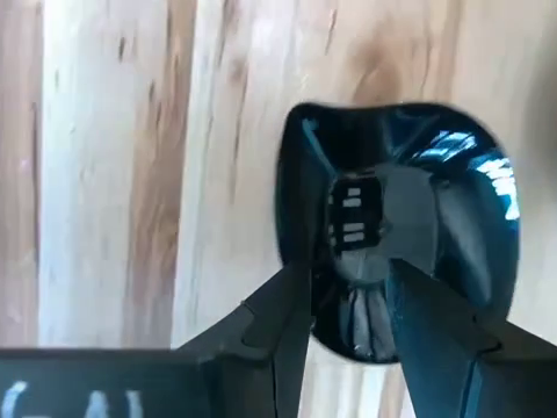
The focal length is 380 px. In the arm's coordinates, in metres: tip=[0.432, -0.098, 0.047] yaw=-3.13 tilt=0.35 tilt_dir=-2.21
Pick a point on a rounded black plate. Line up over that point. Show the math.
Rounded black plate: pixel (413, 221)
Spot straight below the gripper: (350, 273)
Offset right in the image ≈ 0.019 m
Offset up in the image ≈ 0.016 m
Image right, in the arm's axes = (cos(yaw), sin(yaw)) = (cos(-3.13), sin(-3.13)) = (-1.000, -0.012)
Image up, in the arm's axes = (-sin(yaw), cos(yaw)) = (0.012, -1.000)
Move = offset right × image right + offset up × image up = 0.019 × (-1.000, -0.012) + 0.016 × (0.012, -1.000) = (-0.019, -0.016) m
Target = tip + move = (0.432, -0.098) + (-0.019, -0.016) = (0.413, -0.114) m
Distance to move = √((-0.019)² + (-0.016)²) = 0.025 m
Lined up before the move (within 0.02 m)? 0.025 ≥ 0.02, so no
